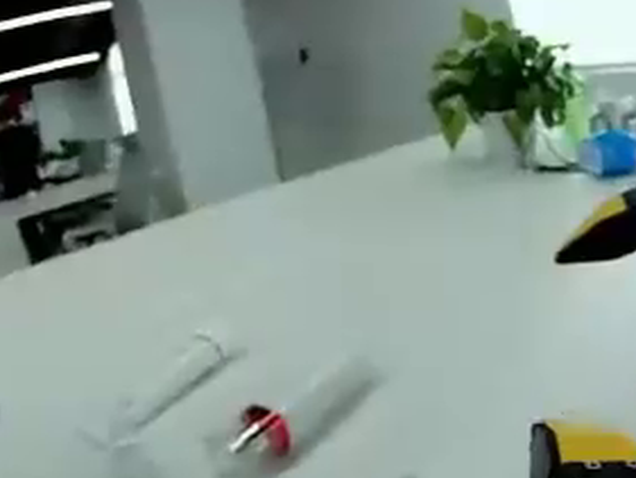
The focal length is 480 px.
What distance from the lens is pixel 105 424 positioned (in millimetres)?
389

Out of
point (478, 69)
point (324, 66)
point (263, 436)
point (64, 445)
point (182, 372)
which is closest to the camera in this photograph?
point (263, 436)

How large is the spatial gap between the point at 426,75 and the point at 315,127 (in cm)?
119.3

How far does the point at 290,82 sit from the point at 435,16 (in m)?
1.555

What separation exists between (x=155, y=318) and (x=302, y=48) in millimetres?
3458

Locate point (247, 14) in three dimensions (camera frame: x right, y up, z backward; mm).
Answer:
(-596, 2051, -4034)

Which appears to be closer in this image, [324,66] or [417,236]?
[417,236]

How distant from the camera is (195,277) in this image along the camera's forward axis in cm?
74.8

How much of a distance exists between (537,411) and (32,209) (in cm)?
249.3

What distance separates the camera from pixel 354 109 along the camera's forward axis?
3444mm

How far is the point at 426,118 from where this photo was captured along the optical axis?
9.825 feet

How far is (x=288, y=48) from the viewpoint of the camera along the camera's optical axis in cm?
378.4

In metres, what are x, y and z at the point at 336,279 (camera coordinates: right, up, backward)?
(0.025, -0.054, -0.642)

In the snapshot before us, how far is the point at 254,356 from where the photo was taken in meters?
0.482

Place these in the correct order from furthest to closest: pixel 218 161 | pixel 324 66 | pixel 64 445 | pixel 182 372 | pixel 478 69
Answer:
pixel 324 66, pixel 218 161, pixel 478 69, pixel 182 372, pixel 64 445

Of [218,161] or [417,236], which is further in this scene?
[218,161]

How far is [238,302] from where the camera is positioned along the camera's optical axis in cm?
62.2

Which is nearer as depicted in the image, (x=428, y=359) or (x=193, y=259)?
(x=428, y=359)

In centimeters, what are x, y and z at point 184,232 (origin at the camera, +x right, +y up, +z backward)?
(-29.8, 1.4, -104.9)

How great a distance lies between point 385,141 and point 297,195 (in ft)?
7.369

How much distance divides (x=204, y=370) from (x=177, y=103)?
2.673 meters

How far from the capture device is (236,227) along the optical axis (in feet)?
3.276

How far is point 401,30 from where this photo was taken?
9.513 feet
